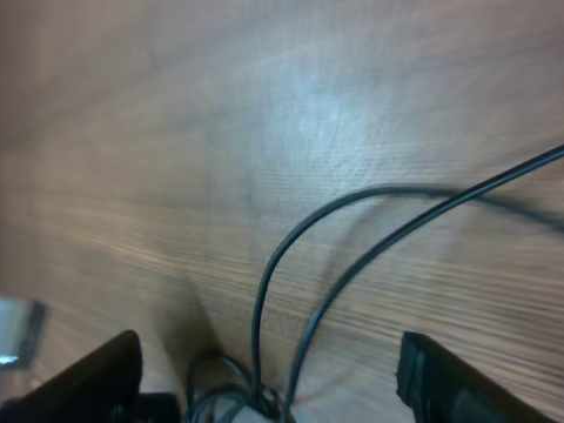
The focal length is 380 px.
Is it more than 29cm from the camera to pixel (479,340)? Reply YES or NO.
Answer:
NO.
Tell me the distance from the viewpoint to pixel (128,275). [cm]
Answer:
31.9
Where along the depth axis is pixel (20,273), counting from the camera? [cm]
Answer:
52.1
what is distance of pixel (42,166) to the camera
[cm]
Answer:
43.7
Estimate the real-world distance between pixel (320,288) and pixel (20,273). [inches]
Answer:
20.0
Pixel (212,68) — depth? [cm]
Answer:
23.3
